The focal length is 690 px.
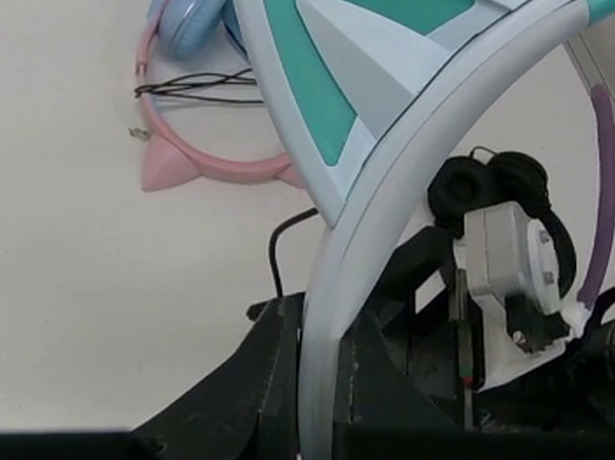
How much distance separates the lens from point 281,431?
0.271ft

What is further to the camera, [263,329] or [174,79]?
[174,79]

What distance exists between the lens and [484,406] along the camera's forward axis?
320 millimetres

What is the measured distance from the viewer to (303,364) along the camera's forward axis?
116 mm

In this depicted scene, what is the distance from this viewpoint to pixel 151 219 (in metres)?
0.594

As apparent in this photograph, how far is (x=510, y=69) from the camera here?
0.114 meters

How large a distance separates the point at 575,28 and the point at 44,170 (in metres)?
0.538

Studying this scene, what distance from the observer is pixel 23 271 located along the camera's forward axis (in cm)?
54.3

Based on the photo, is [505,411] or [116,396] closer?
[505,411]

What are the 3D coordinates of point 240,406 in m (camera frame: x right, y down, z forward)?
(-0.008, 0.023, 0.088)

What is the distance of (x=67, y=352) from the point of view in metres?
0.528

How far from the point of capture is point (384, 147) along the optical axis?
4.66 inches

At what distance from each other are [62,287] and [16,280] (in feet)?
0.108

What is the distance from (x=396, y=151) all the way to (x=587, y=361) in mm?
252

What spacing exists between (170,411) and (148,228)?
1.697 ft

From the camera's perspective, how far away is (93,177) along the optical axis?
0.594 m

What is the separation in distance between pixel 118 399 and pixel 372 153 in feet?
1.493

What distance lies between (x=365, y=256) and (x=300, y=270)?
1.637 ft

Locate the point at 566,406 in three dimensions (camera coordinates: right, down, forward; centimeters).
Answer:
(13.2, 9.0, 34.1)

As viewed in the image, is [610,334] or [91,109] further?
[91,109]

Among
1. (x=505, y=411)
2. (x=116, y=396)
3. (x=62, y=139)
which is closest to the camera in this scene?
(x=505, y=411)

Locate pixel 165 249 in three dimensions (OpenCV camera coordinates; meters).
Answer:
(-0.118, 0.016, 0.587)

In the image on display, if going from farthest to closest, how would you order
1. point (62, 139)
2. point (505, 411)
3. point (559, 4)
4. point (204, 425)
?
1. point (62, 139)
2. point (505, 411)
3. point (559, 4)
4. point (204, 425)
